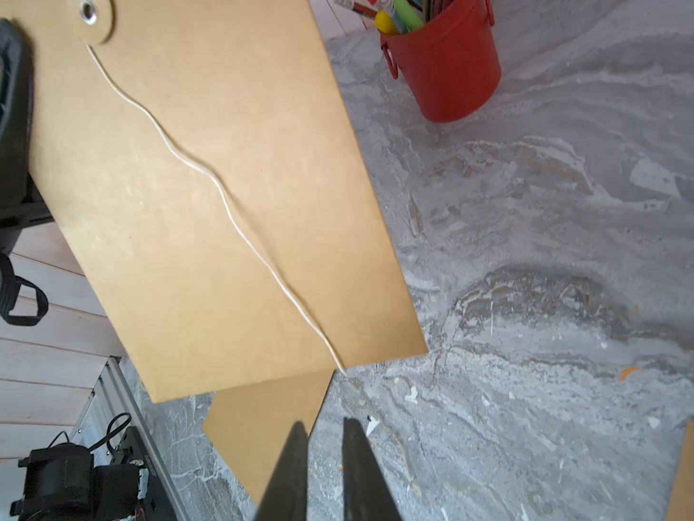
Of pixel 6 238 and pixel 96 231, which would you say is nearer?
pixel 96 231

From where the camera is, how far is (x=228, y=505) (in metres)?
0.37

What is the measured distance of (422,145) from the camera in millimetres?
390

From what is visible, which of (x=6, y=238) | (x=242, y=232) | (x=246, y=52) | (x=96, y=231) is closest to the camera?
(x=246, y=52)

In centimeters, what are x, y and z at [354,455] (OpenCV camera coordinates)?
(0.2, 4.4, 7.8)

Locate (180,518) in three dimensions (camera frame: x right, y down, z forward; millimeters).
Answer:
(-214, 308, 400)

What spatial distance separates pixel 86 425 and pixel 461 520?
72.1 centimetres

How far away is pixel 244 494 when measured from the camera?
0.36 metres

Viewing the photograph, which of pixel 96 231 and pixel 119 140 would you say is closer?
pixel 119 140

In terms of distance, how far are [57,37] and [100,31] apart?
24mm

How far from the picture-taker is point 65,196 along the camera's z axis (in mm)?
156

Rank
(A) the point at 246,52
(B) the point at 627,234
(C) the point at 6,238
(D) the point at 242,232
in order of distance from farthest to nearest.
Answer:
(B) the point at 627,234 > (C) the point at 6,238 > (D) the point at 242,232 > (A) the point at 246,52

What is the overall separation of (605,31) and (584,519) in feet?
1.24

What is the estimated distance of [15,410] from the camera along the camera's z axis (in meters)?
0.56

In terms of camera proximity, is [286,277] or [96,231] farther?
[96,231]

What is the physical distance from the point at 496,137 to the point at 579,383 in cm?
22.5

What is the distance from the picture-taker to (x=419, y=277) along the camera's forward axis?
13.12 inches

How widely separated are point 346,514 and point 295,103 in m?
0.12

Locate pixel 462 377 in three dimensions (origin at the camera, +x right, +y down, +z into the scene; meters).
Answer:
(0.097, 0.092, 0.278)

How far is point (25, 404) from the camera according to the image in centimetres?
57.1

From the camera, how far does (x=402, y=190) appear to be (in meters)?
0.38

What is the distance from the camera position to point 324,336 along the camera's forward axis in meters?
0.14

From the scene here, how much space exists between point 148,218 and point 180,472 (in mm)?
428
